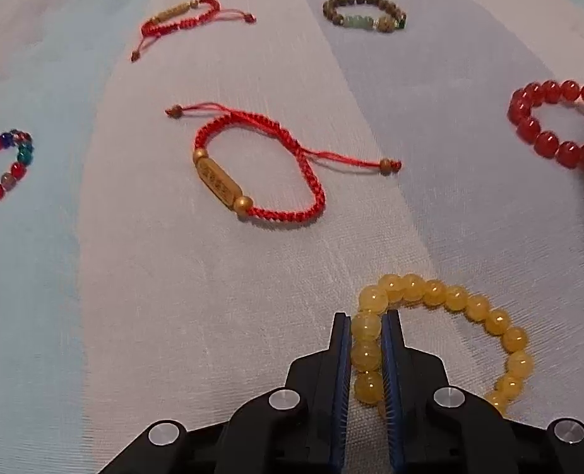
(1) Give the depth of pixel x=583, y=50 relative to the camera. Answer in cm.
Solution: 22.9 cm
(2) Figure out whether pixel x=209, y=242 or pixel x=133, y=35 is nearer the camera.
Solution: Pixel x=209, y=242
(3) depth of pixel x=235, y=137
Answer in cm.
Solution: 18.5 cm
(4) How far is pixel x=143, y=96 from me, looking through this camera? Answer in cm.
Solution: 21.7 cm
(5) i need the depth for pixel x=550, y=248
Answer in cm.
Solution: 14.3 cm
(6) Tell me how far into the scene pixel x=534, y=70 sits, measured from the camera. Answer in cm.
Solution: 21.0 cm
